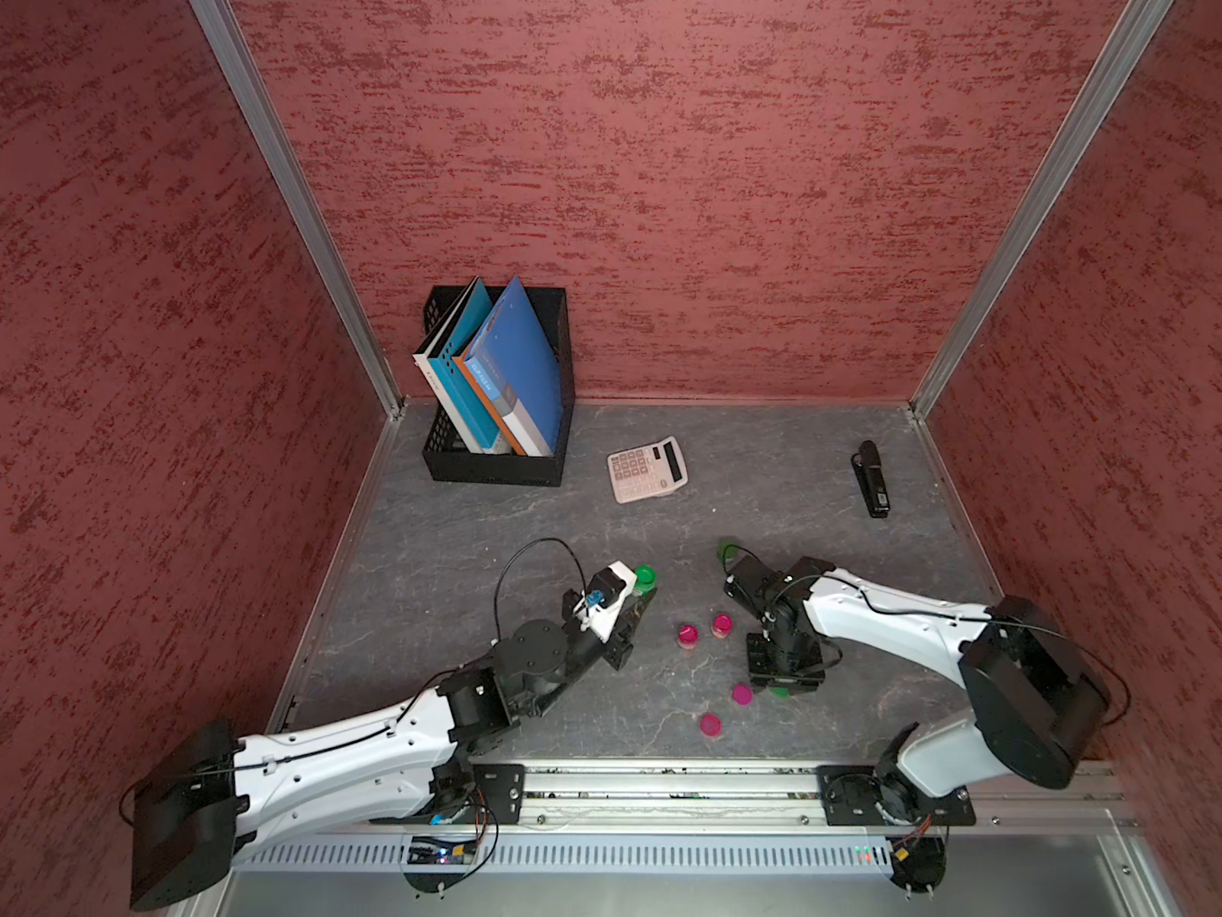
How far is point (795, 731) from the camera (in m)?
0.813
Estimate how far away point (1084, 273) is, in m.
0.828
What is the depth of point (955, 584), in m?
0.962
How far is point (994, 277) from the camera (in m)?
0.997
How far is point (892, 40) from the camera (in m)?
0.742
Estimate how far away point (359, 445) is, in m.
1.124
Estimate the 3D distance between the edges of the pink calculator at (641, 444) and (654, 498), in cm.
12.3
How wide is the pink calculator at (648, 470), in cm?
15.2
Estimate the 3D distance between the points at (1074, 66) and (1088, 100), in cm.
5.0
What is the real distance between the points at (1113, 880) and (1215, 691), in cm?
28.3
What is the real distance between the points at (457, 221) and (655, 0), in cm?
44.6
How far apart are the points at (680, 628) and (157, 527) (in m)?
0.709
